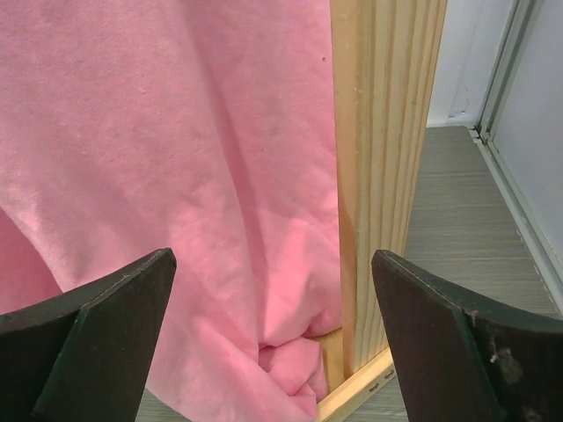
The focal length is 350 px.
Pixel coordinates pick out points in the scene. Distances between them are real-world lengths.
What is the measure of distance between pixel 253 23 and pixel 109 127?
0.126 m

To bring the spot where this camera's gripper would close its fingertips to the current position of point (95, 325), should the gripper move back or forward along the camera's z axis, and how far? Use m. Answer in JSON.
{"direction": "back", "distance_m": 0.061}

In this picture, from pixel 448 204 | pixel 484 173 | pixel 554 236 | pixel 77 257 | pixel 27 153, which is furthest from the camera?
pixel 484 173

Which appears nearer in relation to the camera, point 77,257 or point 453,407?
point 453,407

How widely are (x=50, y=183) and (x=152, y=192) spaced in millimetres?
62

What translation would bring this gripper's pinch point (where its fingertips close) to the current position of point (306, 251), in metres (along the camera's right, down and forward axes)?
(0.032, 0.019, 0.196)

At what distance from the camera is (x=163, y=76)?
19.5 centimetres

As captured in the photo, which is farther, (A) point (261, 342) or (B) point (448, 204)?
(B) point (448, 204)

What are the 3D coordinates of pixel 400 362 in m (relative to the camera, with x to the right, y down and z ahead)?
(0.042, 0.050, 0.117)

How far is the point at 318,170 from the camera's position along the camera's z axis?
0.336m

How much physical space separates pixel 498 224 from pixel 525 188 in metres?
0.098

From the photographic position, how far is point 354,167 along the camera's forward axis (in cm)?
16.5

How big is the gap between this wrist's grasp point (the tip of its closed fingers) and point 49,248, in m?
0.106

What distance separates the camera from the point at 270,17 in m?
0.246

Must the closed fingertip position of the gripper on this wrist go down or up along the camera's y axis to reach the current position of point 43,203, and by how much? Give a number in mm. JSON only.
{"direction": "up", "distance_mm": 23}

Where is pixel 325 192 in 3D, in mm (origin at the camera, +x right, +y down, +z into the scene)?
(48, -23, 344)

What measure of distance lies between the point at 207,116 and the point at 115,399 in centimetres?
17.6

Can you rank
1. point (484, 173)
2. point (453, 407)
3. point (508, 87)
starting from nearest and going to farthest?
point (453, 407)
point (484, 173)
point (508, 87)

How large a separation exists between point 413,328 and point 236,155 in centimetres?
20.7

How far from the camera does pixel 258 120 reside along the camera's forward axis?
0.910 feet

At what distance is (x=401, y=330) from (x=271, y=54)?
0.220 meters

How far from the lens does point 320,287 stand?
1.156ft

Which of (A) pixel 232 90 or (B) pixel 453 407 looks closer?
(B) pixel 453 407

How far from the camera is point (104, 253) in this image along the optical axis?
0.632 feet

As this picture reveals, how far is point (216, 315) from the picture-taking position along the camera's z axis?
281 mm

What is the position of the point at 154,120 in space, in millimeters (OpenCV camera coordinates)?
(-71, -55, 200)

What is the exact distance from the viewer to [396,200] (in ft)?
0.678
